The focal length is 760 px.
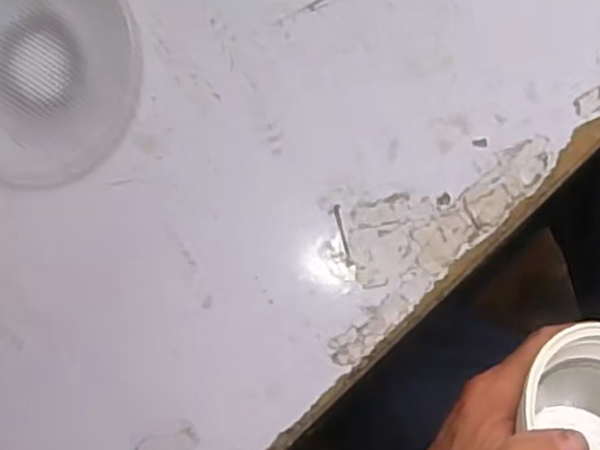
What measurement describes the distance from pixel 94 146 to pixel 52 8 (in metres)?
0.070

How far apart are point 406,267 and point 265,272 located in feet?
0.224

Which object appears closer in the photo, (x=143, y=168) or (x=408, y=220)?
(x=408, y=220)

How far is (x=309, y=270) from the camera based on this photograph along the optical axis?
1.179ft

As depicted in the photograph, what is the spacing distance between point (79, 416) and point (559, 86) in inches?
11.10

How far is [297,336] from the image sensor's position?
0.360 metres

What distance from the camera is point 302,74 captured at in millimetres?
367

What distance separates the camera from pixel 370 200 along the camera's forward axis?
0.354 meters

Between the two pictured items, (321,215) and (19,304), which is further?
(19,304)

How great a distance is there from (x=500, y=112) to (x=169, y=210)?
164 mm

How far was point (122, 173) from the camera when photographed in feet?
1.280

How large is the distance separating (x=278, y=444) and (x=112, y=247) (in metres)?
0.126

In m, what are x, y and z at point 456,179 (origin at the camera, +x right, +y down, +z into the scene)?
(0.071, -0.020, 0.342)

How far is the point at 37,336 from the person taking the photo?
1.308 feet

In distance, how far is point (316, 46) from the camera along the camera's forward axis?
0.366 m

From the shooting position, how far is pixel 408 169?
0.349 metres

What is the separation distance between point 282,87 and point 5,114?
0.145m

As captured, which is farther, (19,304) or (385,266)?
(19,304)

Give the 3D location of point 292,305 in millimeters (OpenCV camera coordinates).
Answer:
(-3, 39, 362)

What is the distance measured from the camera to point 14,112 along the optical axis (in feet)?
1.338

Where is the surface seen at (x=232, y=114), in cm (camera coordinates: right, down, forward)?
(-3.1, -5.1, 37.4)
